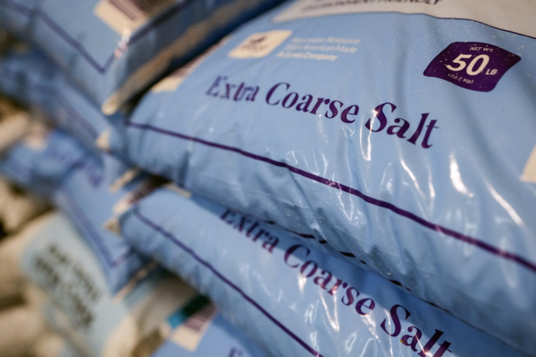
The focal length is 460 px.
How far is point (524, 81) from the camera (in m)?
0.37
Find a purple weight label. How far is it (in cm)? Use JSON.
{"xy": [471, 65], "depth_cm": 39.4}
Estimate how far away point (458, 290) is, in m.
0.35
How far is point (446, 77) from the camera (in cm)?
39.6
